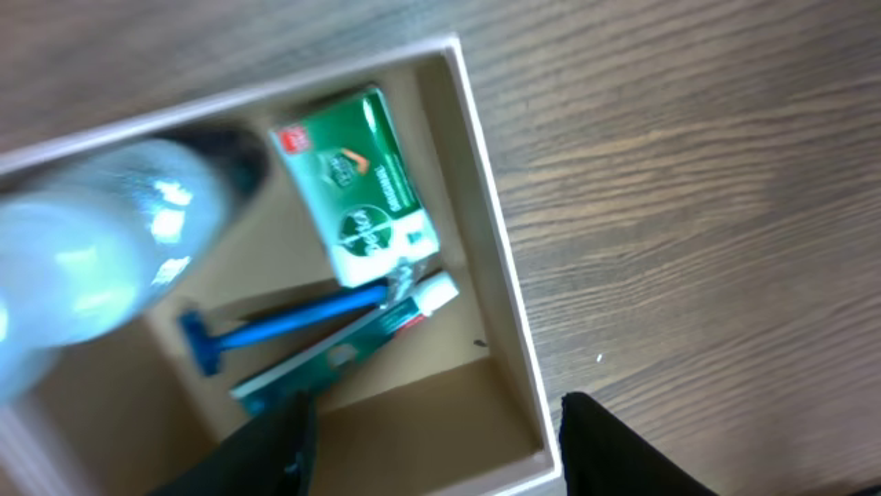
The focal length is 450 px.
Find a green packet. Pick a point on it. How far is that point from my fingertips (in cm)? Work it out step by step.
Where the fingertips would meet: pixel (438, 408), depth ~ 9.5 cm
Green packet: pixel (337, 149), depth ~ 21.3 cm
Forward = object depth - fingertip depth = 21.3 - 9.5 = 11.8 cm
Right of the fingertips ~ -4.9 cm
Down from the fingertips ~ -8.1 cm
Straight-line distance = sqrt(forward**2 + right**2 + down**2) = sqrt(11.8**2 + (-4.9)**2 + (-8.1)**2) = 15.1 cm
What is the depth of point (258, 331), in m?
0.247
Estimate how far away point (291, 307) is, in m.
0.257
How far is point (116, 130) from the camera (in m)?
0.133
